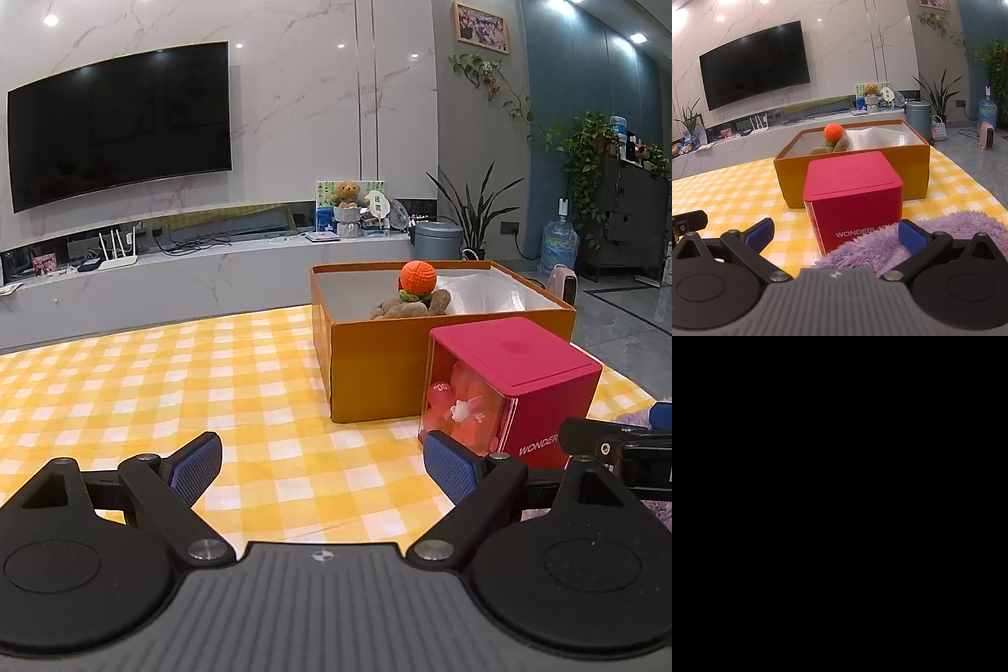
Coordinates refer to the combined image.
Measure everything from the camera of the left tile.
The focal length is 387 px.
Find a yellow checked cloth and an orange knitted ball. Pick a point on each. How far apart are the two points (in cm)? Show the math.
Yellow checked cloth: pixel (114, 393), depth ≈ 44.7 cm
Orange knitted ball: pixel (417, 278), depth ≈ 40.9 cm
Offset in the image plane ≈ 39.7 cm
Depth offset = 44.7 - 40.9 = 3.8 cm
Distance = √(offset in the image plane² + depth offset²) = √(39.7² + 3.8²) = 39.9 cm
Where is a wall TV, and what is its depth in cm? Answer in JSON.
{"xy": [119, 122], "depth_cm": 143.9}
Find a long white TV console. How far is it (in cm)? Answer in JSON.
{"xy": [114, 294], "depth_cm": 165.6}
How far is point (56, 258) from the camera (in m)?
1.72
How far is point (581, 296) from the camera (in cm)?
197.5
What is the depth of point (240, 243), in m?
1.88
